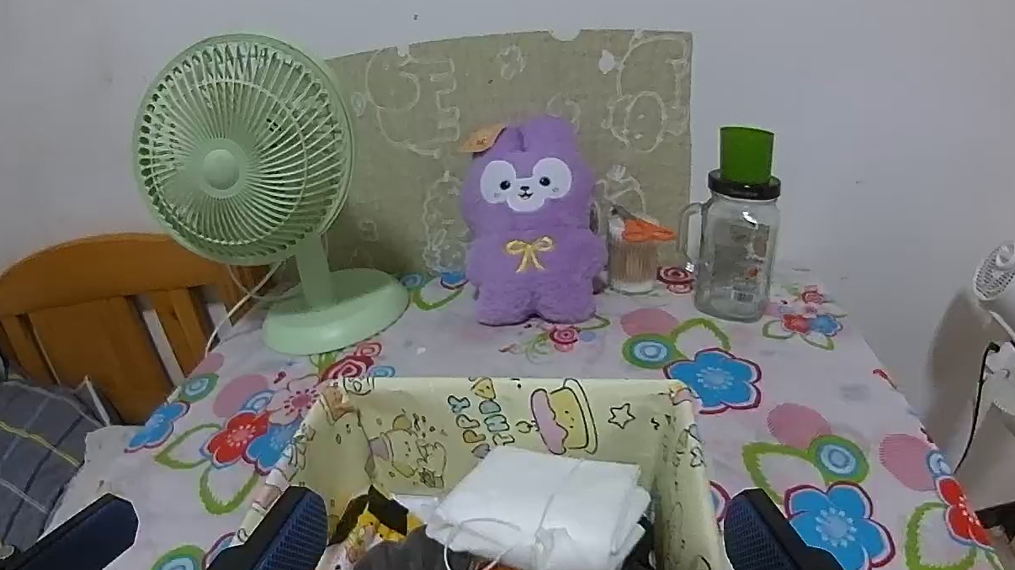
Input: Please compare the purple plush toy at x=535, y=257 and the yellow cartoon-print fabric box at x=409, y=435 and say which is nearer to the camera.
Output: That's the yellow cartoon-print fabric box.
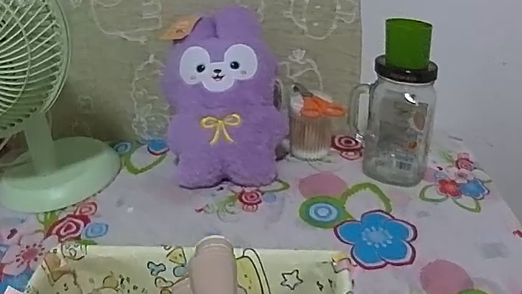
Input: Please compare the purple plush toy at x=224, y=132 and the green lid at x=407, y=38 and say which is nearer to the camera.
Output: That's the green lid.
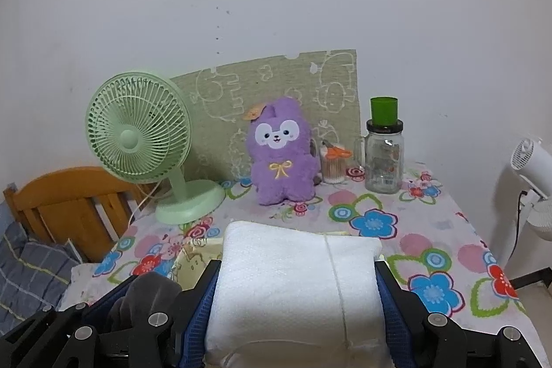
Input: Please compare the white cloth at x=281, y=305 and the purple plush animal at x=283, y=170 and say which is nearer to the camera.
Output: That's the white cloth.
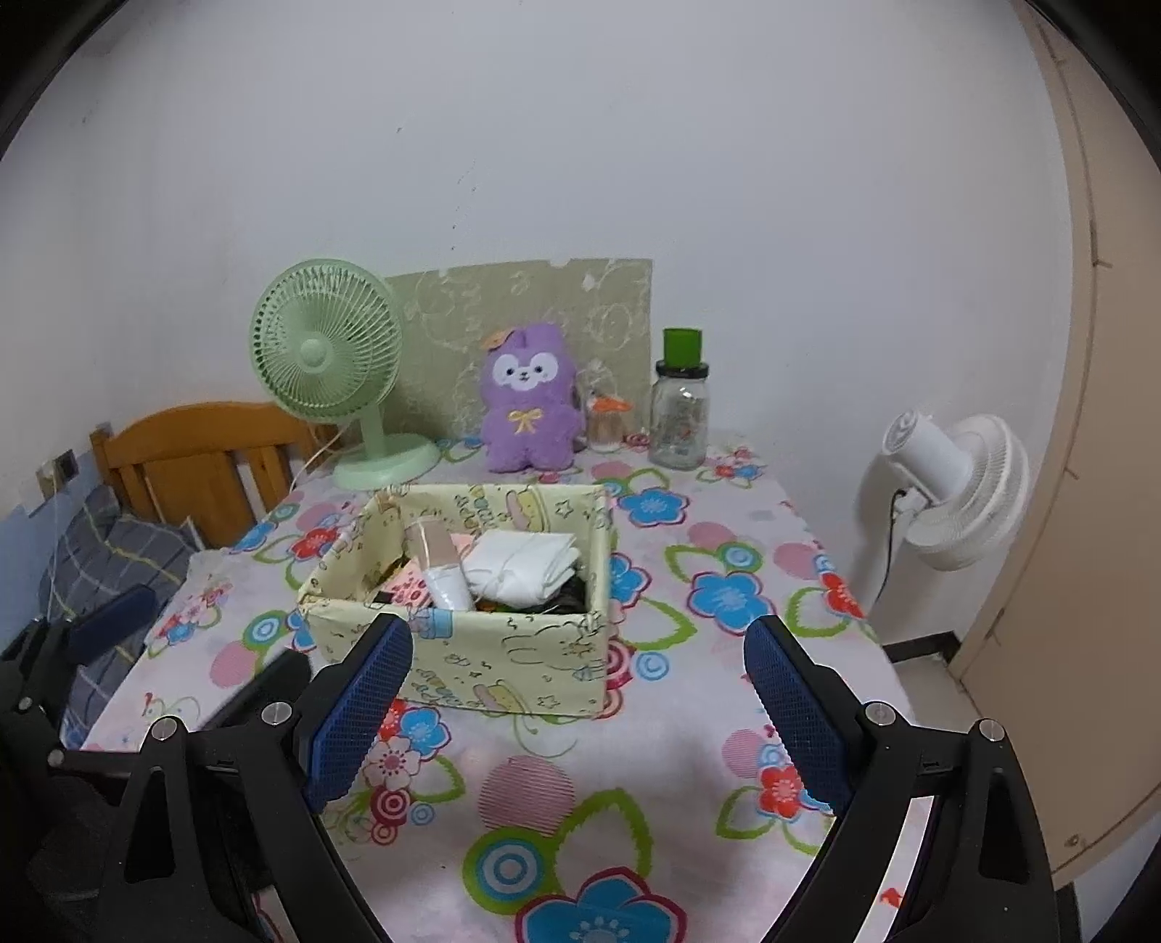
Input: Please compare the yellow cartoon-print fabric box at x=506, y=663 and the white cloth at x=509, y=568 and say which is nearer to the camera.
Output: That's the yellow cartoon-print fabric box.
